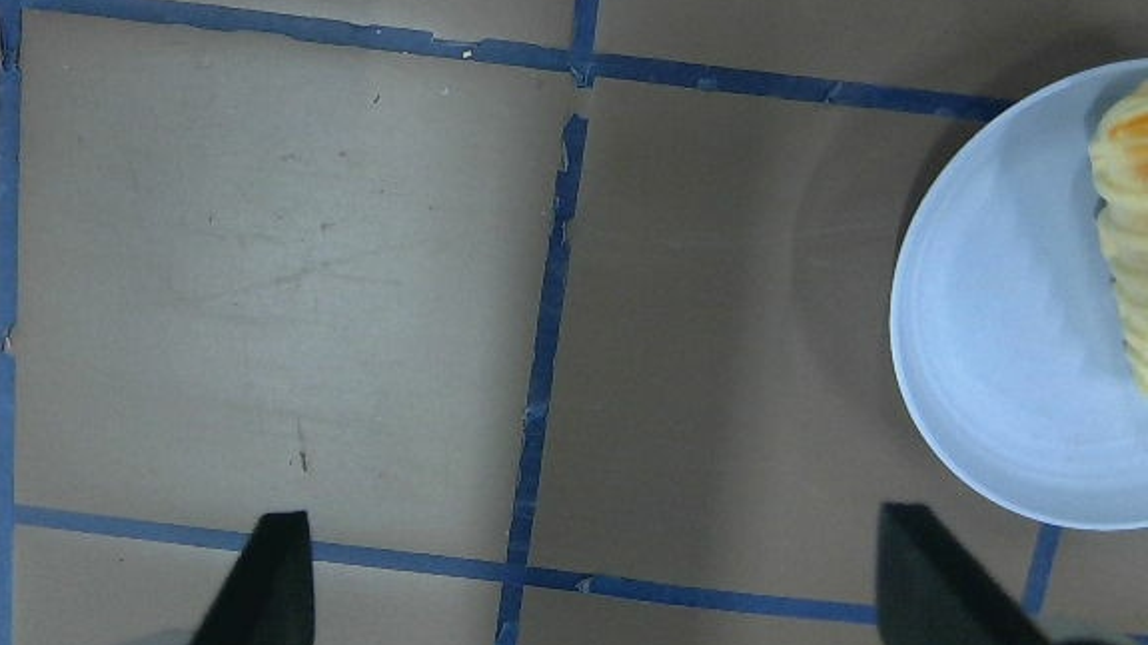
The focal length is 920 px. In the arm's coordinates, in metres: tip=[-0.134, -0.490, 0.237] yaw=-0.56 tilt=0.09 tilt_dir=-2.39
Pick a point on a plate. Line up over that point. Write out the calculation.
Plate: at (1017, 384)
Spot straight below the gripper: (556, 221)
Offset right in the image: about 0.203 m
Offset up in the image: about -0.073 m
Image right, in the arm's axes = (cos(yaw), sin(yaw)) = (cos(-0.56), sin(-0.56)) = (0.847, -0.531)
Image up, in the arm's axes = (-sin(yaw), cos(yaw)) = (0.531, 0.847)
Move = offset right * image right + offset up * image up = 0.203 * (0.847, -0.531) + (-0.073) * (0.531, 0.847) = (0.133, -0.170) m
Target = tip + move = (-0.134, -0.490) + (0.133, -0.170) = (-0.001, -0.660) m
Length of the move = sqrt(0.133^2 + (-0.170)^2) = 0.216 m
Already lined up (within 0.02 m)? 0.216 >= 0.02, so no
